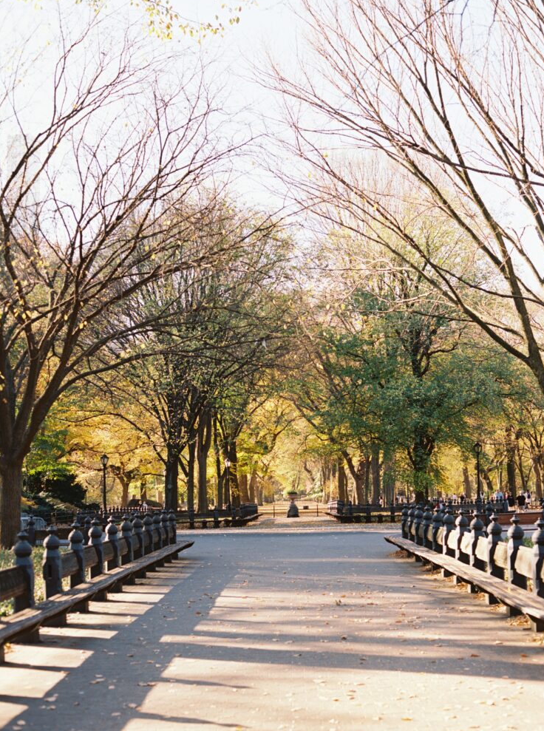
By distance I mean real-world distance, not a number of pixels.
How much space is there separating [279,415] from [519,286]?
4079 cm

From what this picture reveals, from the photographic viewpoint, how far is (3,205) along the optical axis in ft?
69.6

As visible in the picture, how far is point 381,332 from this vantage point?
4115 centimetres

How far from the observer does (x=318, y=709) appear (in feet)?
22.1

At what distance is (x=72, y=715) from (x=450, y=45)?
9329 mm

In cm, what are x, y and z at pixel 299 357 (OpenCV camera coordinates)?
(122, -36, 4179)

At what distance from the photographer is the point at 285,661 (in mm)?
8643

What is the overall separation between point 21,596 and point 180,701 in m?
2.99

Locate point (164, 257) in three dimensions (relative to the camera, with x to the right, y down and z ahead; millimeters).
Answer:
(-3425, -3436, 30117)

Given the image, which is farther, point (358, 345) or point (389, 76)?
point (358, 345)

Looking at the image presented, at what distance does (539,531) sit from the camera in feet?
33.0

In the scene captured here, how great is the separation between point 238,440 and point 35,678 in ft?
156

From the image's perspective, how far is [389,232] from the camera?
2891cm

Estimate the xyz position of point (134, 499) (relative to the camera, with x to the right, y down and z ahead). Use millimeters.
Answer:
(-10397, 10090, 71230)

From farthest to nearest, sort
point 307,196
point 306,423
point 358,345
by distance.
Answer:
point 306,423, point 358,345, point 307,196

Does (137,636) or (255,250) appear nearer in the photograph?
(137,636)

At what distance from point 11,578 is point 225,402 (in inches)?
1196

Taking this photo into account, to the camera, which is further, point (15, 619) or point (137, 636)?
point (137, 636)

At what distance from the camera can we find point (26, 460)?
46.0 metres

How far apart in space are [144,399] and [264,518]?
82.5 ft

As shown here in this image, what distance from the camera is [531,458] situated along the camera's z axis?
63.6 meters

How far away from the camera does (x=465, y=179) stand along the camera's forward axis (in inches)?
520

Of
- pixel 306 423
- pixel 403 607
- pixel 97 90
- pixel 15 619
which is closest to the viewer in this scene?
pixel 15 619
